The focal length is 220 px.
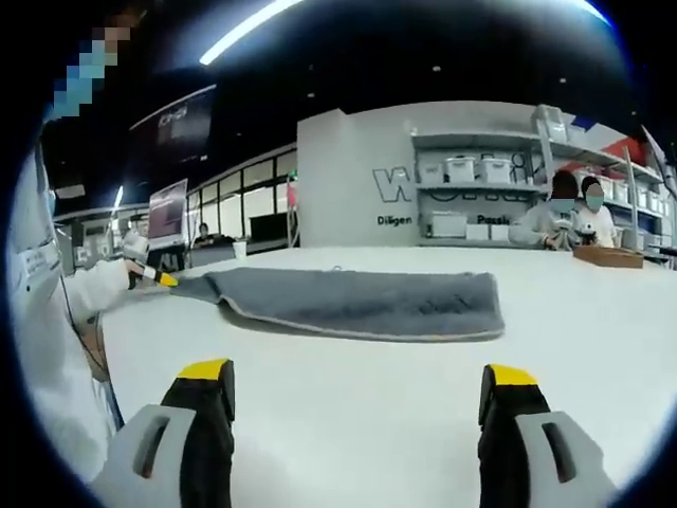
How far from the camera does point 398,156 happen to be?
8.750ft

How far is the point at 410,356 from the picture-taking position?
193mm

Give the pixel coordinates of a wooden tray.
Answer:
[608,256]

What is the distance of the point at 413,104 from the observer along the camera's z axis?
2.412 metres

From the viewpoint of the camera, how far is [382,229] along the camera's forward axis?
2.936 metres

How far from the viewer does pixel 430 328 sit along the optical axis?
0.758 feet

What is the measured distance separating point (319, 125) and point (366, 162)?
0.955 meters

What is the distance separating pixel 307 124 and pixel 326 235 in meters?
1.780

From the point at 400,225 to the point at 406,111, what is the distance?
5.350ft

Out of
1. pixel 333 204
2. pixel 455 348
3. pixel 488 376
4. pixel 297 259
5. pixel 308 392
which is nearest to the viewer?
pixel 488 376

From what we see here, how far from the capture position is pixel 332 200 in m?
3.064

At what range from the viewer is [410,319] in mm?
260

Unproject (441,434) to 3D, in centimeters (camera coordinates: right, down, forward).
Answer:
(5.4, 10.0, 9.7)

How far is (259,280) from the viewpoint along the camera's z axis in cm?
50.0

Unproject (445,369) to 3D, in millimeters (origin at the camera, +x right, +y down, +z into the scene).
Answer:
(80, 89, 163)

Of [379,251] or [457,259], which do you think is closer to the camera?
[457,259]

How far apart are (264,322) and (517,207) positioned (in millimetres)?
2963

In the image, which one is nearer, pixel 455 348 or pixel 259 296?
pixel 455 348
